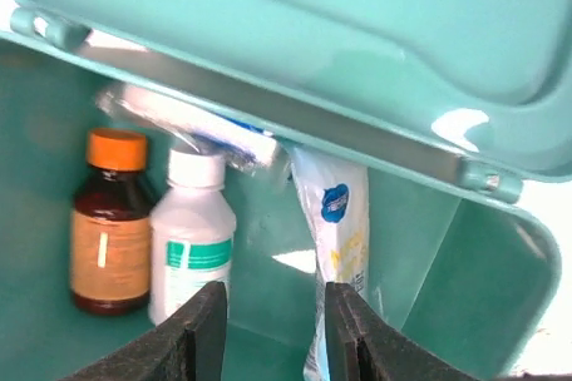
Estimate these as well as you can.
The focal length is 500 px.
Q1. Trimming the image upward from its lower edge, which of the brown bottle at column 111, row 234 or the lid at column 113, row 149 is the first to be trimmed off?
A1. The brown bottle

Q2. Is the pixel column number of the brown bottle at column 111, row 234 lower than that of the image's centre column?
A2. Yes

